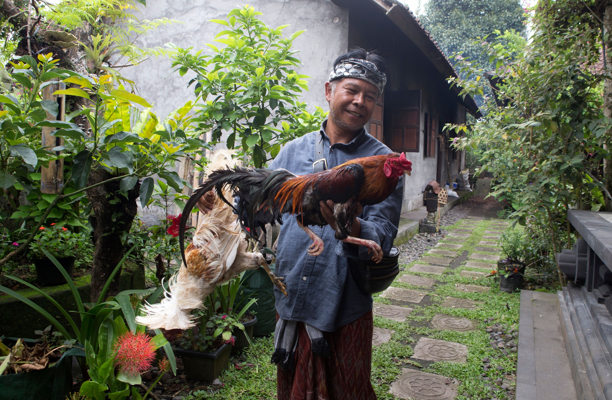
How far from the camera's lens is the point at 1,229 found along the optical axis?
3.32m

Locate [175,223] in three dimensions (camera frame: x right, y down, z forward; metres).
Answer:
(-0.91, 0.16, 2.52)

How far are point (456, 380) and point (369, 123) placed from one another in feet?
16.3

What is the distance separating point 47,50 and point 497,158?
5.56m

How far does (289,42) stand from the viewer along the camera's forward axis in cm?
281

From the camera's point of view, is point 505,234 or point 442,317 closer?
point 442,317

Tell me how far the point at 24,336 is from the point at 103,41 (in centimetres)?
297

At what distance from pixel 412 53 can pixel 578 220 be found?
23.5ft

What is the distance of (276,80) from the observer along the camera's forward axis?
10.1 ft

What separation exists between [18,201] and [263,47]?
8.13ft

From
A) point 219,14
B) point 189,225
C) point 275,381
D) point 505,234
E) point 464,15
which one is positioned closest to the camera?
point 275,381

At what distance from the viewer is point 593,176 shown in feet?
12.0

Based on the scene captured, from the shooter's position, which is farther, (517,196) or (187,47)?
(187,47)

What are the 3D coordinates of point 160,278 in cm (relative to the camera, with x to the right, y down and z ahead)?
(-124, 67, 308)

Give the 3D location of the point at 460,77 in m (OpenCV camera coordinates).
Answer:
(2.37, -1.87, 5.53)

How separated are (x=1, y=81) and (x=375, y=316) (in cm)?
397

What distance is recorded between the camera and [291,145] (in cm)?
193

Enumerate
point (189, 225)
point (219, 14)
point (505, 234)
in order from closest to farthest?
point (189, 225) < point (219, 14) < point (505, 234)

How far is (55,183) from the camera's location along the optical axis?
2.47m

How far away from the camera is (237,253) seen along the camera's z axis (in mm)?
1787

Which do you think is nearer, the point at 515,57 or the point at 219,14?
the point at 515,57

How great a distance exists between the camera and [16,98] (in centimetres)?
181

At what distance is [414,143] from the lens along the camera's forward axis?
8570 millimetres
